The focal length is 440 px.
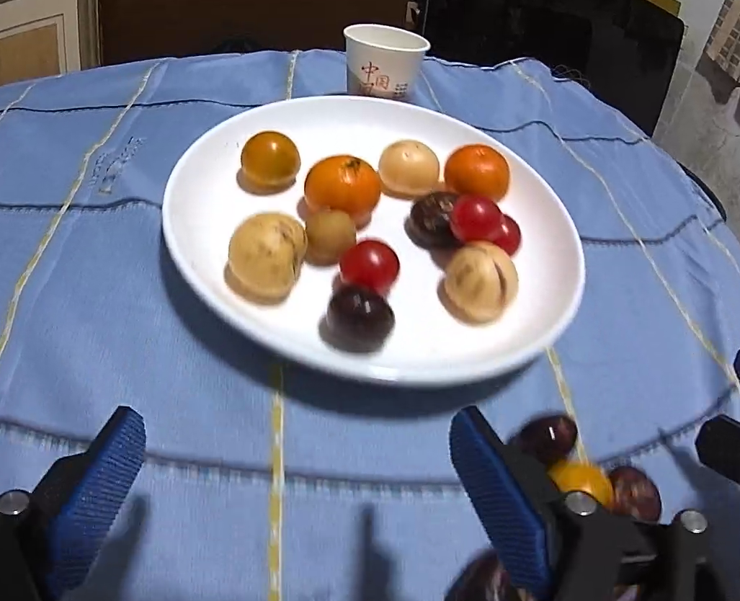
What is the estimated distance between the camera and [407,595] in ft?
0.503

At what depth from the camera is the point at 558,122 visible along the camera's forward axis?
1.522 ft

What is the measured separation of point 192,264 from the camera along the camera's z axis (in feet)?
0.653

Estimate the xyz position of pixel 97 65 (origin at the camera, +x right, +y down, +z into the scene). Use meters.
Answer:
(-0.685, -0.627, 0.876)

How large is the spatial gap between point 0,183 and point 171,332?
22.9 centimetres

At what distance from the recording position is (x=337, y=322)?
0.656 feet

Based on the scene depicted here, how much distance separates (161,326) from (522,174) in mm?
269

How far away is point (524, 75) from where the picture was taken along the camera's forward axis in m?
0.502

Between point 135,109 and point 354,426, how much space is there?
1.174ft

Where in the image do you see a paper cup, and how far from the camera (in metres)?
(384, 60), 0.319 metres

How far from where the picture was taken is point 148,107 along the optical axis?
0.358 m

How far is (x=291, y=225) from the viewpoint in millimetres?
213

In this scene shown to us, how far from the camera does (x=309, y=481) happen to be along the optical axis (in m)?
0.178

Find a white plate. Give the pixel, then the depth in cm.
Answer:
(231,313), 18.2 cm

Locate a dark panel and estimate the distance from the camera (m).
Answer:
(555,32), 1.071 m

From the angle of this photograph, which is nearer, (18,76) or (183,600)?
(183,600)

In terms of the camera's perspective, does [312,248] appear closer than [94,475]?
No

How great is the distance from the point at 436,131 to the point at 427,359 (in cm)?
20.6

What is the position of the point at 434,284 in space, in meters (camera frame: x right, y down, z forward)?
(0.037, -0.009, 0.256)

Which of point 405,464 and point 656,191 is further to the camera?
point 656,191
